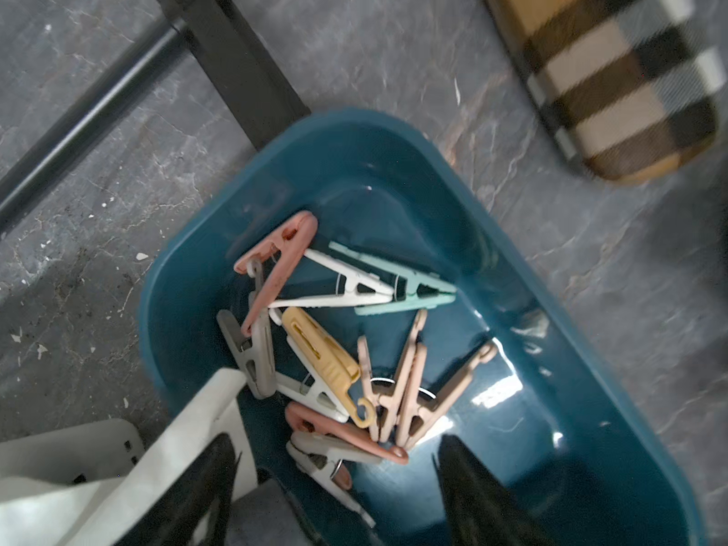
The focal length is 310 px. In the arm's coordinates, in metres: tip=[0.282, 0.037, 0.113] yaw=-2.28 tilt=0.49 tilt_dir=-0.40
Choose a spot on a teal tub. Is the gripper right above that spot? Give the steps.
Teal tub: at (535, 424)
Spot straight below the gripper: (367, 364)
Gap right in the picture ≈ 0.098 m
Gap up in the picture ≈ -0.030 m
Picture right, in the arm's axes = (cos(yaw), sin(yaw)) = (cos(-2.28), sin(-2.28)) = (-0.651, -0.759)
Picture up, in the arm's axes = (-sin(yaw), cos(yaw)) = (0.759, -0.651)
Move = gap right × picture right + gap up × picture up = 0.098 × (-0.651, -0.759) + (-0.030) × (0.759, -0.651) = (-0.087, -0.055) m
Target = tip + move = (0.282, 0.037) + (-0.087, -0.055) = (0.195, -0.018) m
Length of the move = √((-0.087)² + (-0.055)²) = 0.103 m
Lined up (within 0.02 m)? 0.103 ≥ 0.02, so no
